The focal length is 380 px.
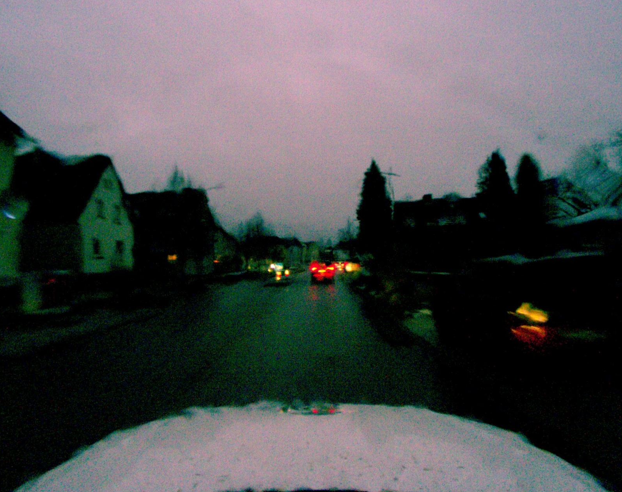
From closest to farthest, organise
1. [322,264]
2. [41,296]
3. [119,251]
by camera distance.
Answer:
[41,296], [322,264], [119,251]

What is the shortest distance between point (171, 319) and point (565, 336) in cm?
994

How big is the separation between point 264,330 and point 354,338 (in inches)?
86.2

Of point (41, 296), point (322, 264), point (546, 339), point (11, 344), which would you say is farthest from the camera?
point (322, 264)

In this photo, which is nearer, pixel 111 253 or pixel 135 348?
pixel 135 348

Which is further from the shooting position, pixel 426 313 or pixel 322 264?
pixel 322 264

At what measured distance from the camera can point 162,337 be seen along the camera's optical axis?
8.21 meters

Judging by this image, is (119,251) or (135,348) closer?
(135,348)

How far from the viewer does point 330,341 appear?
7.23 meters

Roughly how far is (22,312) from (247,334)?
32.3 ft

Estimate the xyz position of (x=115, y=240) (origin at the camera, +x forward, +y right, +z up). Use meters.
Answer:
(29.84, -15.59, 0.39)

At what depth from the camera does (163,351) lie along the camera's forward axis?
22.6ft

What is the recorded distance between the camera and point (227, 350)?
22.1 ft

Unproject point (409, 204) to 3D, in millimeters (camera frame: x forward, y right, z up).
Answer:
(43333, 11077, 4642)

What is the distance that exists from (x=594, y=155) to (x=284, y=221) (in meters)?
19.0

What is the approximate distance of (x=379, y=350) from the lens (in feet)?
21.3

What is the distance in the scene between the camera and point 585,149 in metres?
9.31

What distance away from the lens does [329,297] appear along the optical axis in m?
15.8

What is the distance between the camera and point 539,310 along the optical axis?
4.56 m

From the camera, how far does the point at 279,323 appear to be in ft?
31.4

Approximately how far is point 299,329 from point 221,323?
2.33m

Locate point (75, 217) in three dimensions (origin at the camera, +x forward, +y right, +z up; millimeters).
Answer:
(24513, -15437, 1827)

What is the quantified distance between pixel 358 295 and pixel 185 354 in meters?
10.5
